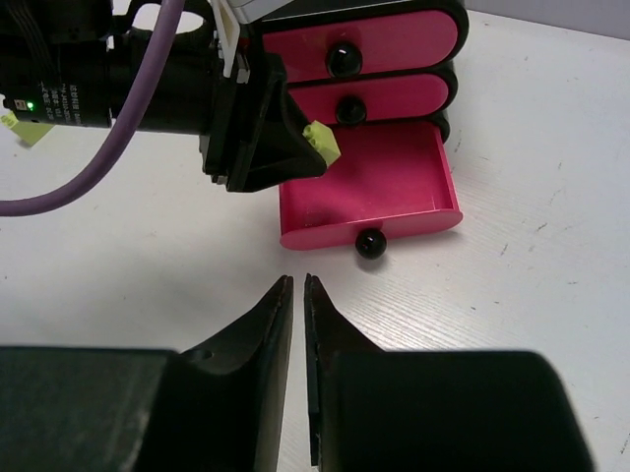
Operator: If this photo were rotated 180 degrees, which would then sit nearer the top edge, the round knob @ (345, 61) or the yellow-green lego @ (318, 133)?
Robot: The yellow-green lego.
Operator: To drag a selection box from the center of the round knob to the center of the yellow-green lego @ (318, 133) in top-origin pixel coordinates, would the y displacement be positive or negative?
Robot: Positive.
